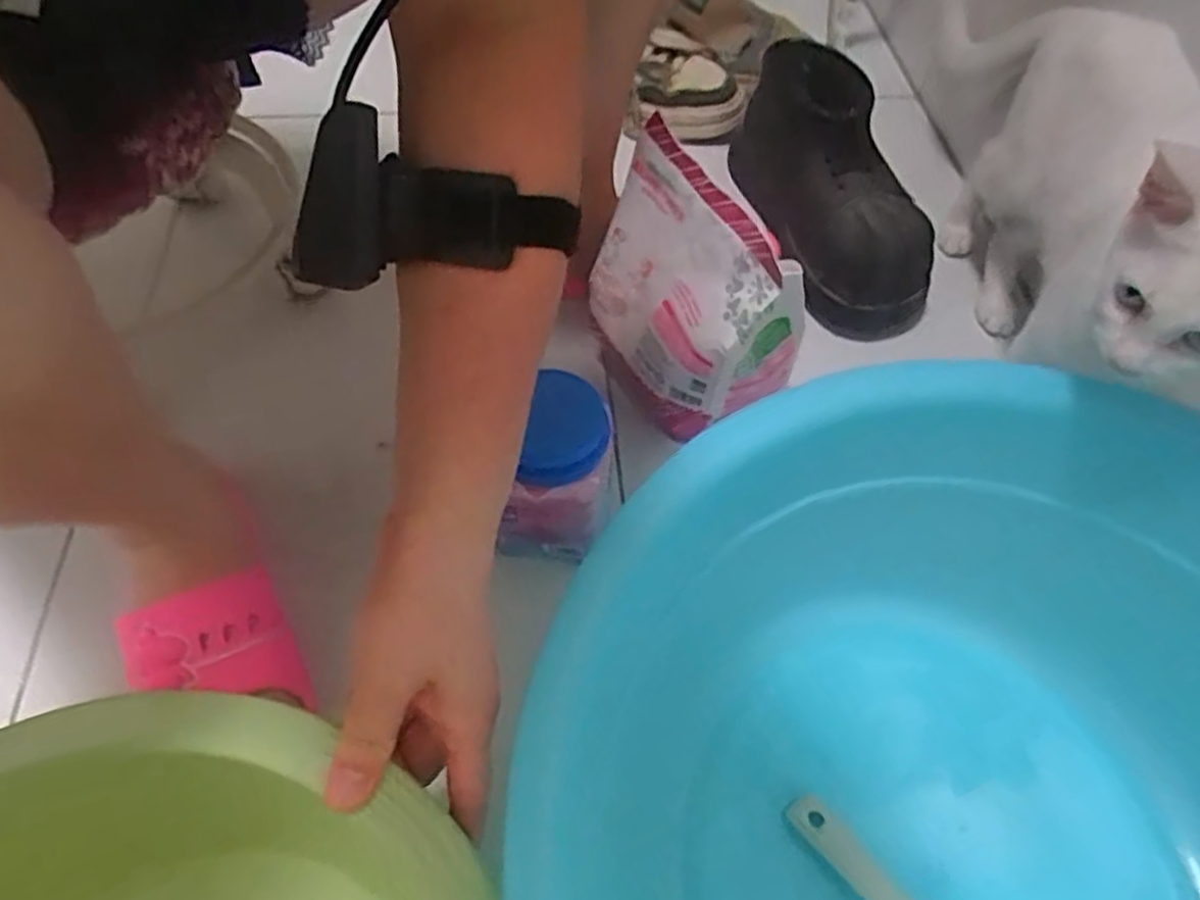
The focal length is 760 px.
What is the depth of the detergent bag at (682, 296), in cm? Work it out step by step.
Edge pixels: (619, 200), (787, 384)
Real size ≈ 17.7 cm
Size in pixels = √((787 - 619)² + (384 - 200)²) = 249 px
Depth = focal length × real size / size in pixels = 760 × 17.7 / 249 = 54.0 cm
